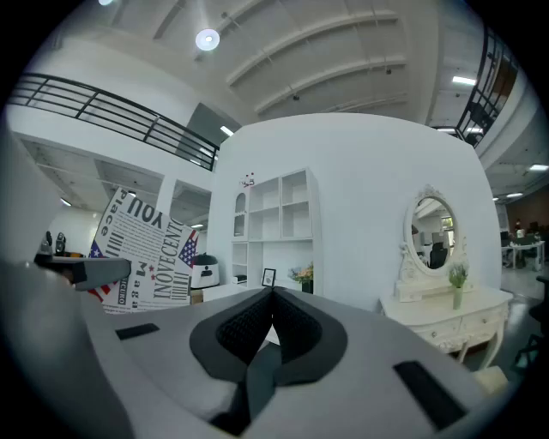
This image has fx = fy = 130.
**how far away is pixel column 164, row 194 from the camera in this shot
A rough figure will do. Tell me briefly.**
In this image, the depth of pixel column 164, row 194 is roughly 1.81 meters.

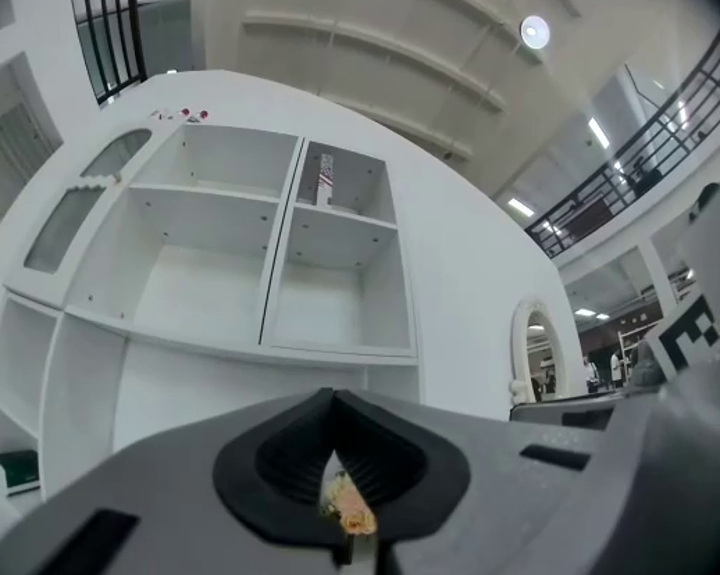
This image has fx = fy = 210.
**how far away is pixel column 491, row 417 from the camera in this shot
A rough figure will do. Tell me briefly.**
In this image, the depth of pixel column 491, row 417 is roughly 0.69 meters.

